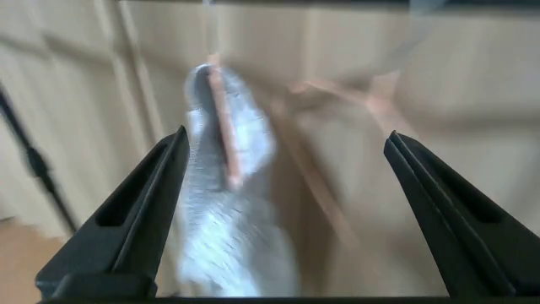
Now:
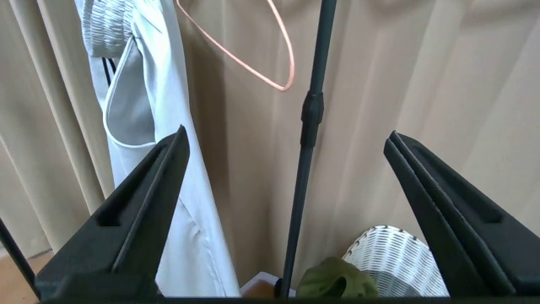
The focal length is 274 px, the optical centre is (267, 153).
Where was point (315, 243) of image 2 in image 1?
out of view
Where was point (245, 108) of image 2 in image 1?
[363, 222]
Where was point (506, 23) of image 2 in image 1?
out of view
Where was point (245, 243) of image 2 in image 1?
out of view
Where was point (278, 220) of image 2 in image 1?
out of view
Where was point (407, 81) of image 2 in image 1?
out of view
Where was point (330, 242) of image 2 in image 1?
out of view
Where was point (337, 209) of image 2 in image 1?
out of view
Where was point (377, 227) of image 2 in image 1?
out of view
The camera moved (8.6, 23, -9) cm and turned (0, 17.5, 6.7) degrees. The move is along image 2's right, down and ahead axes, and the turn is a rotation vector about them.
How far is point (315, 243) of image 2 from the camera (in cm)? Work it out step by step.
In image 1: out of view, so can't triangulate
Depth ≈ 93.2 cm
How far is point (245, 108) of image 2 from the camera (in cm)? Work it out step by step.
In image 1: (363, 222)
Lens distortion: small
With the camera's turn undone = (363, 222) rotated by (0, -17.5, -6.7) degrees = (283, 212)
Disparity in y = 212 − 108 = 104 px
Pixels from centre = 212 − 153 = 59 px
Depth = (focal length × move down − pixels from centre × move ahead) / disparity = (274 × 23 − 59 × (-9)) / 104 = (6302 − (-531)) / 104 = 6833 / 104 = 65.7 cm
